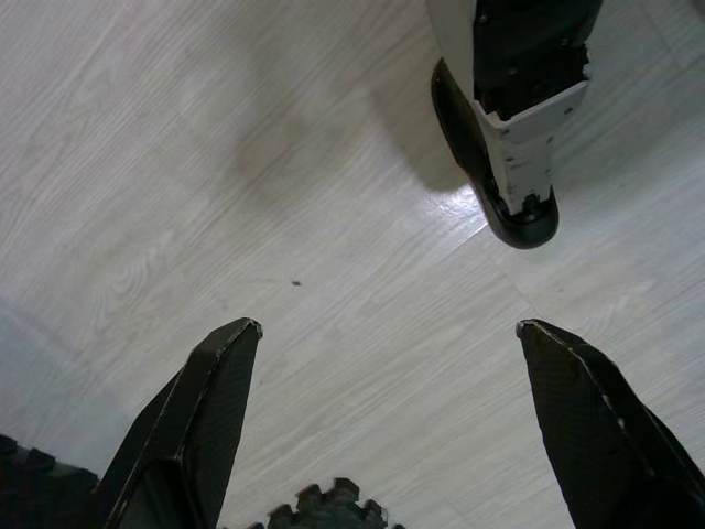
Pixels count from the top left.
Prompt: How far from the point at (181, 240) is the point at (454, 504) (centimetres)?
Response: 49.8

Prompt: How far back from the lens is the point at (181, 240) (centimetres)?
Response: 54.2

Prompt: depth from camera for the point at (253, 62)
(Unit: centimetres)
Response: 47.0

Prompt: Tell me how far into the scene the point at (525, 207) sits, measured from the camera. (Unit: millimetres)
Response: 411

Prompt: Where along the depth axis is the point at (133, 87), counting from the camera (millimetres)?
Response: 488

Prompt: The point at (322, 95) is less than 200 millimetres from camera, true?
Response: no

